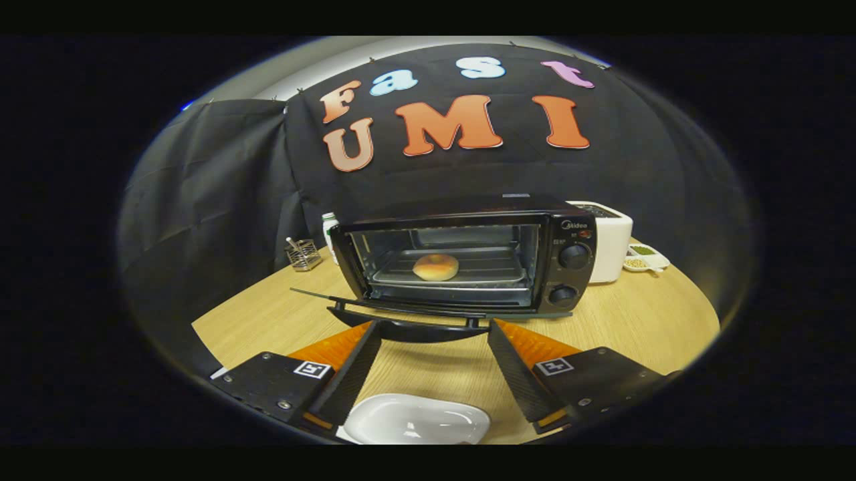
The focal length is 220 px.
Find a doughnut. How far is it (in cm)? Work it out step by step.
Pixel: (435, 268)
Edge pixels: (413, 267), (458, 267)
Size in pixels = 458 − 413 = 45 px
True size ≈ 7.0 cm
Distance = focal length × true size ÷ size in pixels = 220 × 7.0 ÷ 45 = 34.2 cm
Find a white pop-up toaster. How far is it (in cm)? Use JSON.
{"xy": [613, 222], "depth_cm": 27.8}
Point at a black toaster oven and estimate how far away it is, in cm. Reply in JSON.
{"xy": [524, 288], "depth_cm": 27.4}
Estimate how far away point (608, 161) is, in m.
0.516
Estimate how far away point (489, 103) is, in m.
0.568
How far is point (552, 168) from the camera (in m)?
0.610
